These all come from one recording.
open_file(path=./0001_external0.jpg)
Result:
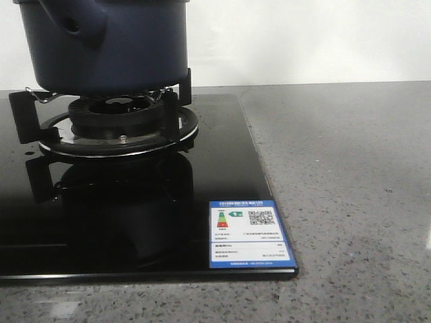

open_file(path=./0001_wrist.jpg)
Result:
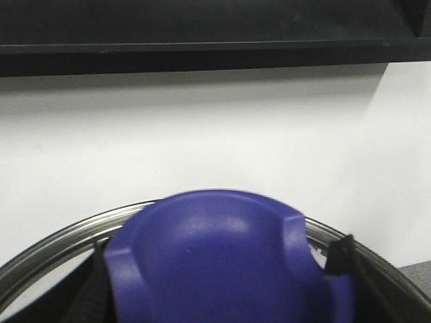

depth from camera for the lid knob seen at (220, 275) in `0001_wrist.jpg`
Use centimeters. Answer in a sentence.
The lid knob seen at (220, 275) in `0001_wrist.jpg` is at a depth of 11.7 cm.
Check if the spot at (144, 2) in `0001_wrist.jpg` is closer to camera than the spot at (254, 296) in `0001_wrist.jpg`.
no
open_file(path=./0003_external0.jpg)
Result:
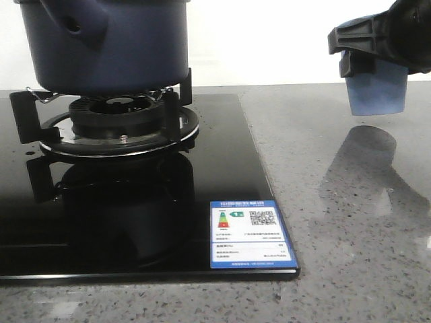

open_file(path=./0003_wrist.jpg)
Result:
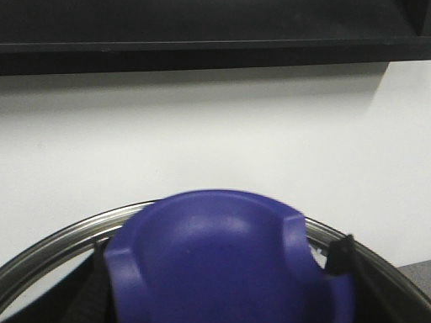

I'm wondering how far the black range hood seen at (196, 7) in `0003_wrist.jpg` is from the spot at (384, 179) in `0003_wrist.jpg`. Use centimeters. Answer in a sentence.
The distance from the spot at (384, 179) in `0003_wrist.jpg` to the black range hood seen at (196, 7) in `0003_wrist.jpg` is 32.4 cm.
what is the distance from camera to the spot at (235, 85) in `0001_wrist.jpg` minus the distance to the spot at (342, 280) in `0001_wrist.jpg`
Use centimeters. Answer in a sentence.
Depth-wise, the spot at (235, 85) in `0001_wrist.jpg` exceeds the spot at (342, 280) in `0001_wrist.jpg` by 30.7 cm.
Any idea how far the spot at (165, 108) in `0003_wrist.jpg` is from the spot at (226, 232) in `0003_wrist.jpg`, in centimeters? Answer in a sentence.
The vector from the spot at (165, 108) in `0003_wrist.jpg` to the spot at (226, 232) in `0003_wrist.jpg` has a length of 28.5 cm.
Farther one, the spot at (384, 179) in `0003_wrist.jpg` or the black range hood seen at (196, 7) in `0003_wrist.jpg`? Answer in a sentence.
Of the spot at (384, 179) in `0003_wrist.jpg` and the black range hood seen at (196, 7) in `0003_wrist.jpg`, the one with the larger depth is the spot at (384, 179) in `0003_wrist.jpg`.
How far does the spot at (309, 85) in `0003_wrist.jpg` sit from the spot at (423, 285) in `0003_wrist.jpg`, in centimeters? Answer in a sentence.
The real-world distance between the spot at (423, 285) in `0003_wrist.jpg` and the spot at (309, 85) in `0003_wrist.jpg` is approximately 33.1 cm.
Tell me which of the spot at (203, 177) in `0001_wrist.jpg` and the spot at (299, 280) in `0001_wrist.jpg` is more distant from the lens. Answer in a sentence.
From the camera's viewpoint, the farther of the spot at (203, 177) in `0001_wrist.jpg` and the spot at (299, 280) in `0001_wrist.jpg` is the spot at (203, 177) in `0001_wrist.jpg`.
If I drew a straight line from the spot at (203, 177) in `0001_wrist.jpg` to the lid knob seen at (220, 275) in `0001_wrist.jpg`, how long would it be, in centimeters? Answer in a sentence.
The real-world distance between the spot at (203, 177) in `0001_wrist.jpg` and the lid knob seen at (220, 275) in `0001_wrist.jpg` is approximately 31.9 cm.
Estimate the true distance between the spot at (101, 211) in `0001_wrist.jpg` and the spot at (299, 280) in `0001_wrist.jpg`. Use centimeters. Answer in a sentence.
Taking depth into account, the spot at (101, 211) in `0001_wrist.jpg` and the spot at (299, 280) in `0001_wrist.jpg` are 33.1 cm apart.
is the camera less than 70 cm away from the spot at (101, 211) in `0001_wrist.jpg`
yes
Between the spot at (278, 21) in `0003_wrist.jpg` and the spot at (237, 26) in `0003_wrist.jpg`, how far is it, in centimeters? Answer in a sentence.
The vector from the spot at (237, 26) in `0003_wrist.jpg` to the spot at (278, 21) in `0003_wrist.jpg` has a length of 3.8 cm.
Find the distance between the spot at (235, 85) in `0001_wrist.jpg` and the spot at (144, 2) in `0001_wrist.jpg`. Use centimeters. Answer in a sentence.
In the real scene, the spot at (235, 85) in `0001_wrist.jpg` and the spot at (144, 2) in `0001_wrist.jpg` are separated by 12.7 cm, point to point.
